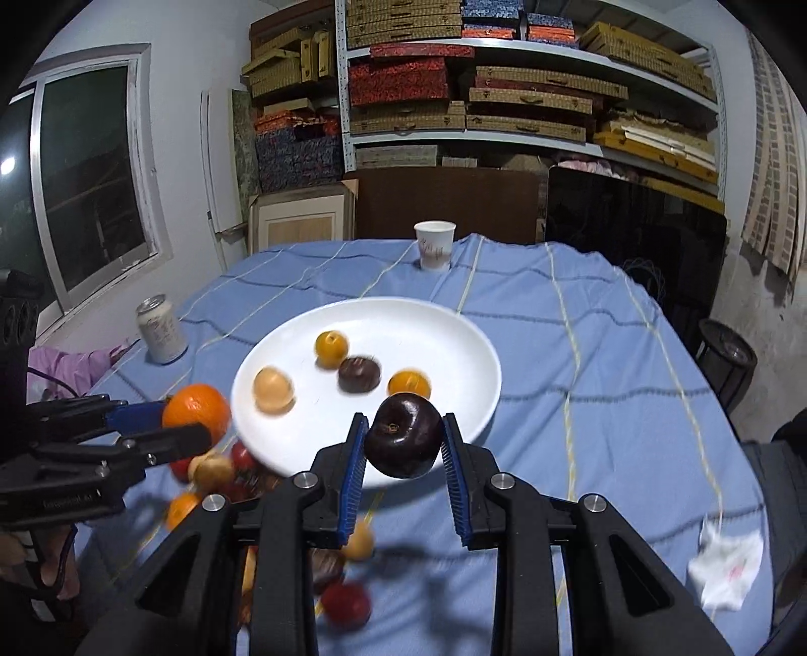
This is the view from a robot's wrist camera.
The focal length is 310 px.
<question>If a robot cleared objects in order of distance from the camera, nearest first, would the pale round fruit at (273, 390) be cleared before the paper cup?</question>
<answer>yes</answer>
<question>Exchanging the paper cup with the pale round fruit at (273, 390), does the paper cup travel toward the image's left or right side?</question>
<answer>left</answer>
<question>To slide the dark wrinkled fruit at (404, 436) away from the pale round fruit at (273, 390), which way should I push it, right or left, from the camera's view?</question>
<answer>right</answer>
